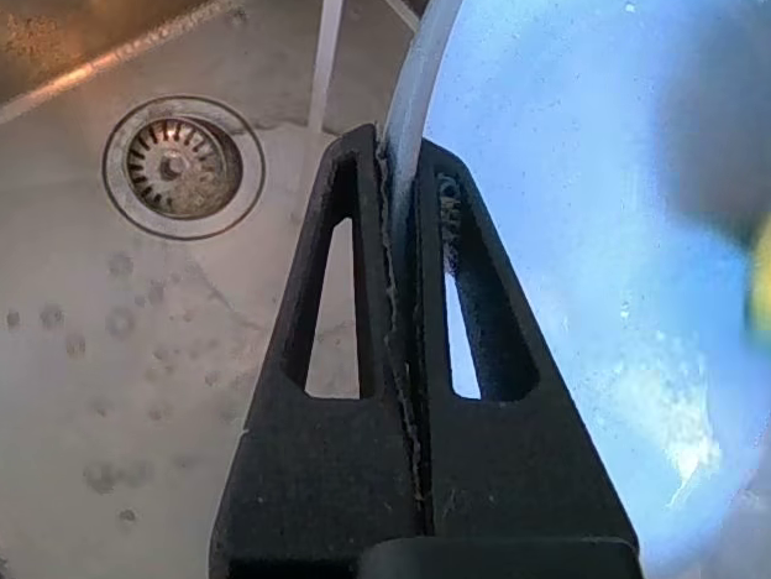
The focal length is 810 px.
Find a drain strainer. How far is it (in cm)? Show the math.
Location: (181, 161)
Edge pixels: (103, 168), (263, 168)
Span in the image = 263 − 103 = 160 px
Real span ≈ 12.1 cm
Depth = focal length × real span ÷ span in the image = 810 × 12.1 ÷ 160 = 61.3 cm
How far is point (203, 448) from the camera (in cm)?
51.9
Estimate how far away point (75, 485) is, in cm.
50.3
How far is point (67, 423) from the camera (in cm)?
52.1
